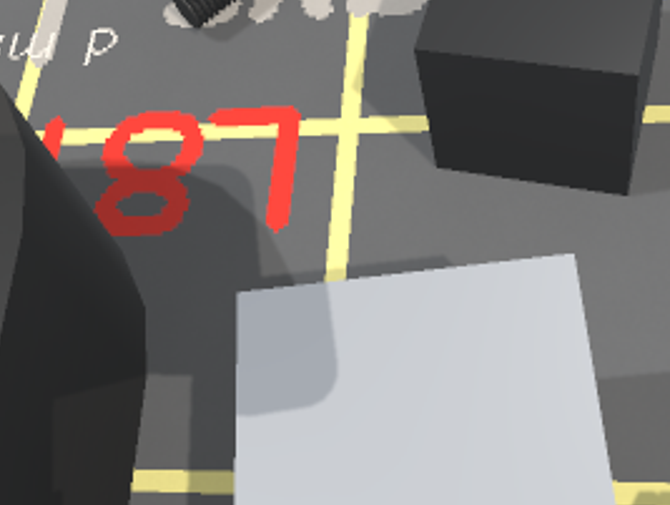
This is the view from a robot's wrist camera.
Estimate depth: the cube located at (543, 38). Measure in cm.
~14.3 cm

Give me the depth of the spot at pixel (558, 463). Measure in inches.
~4.2 in

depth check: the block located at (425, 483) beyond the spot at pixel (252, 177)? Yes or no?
no

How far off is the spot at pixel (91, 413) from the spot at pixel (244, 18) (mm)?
~83 mm

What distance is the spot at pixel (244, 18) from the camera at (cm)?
~19.4 cm

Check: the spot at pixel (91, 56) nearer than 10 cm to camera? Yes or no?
no

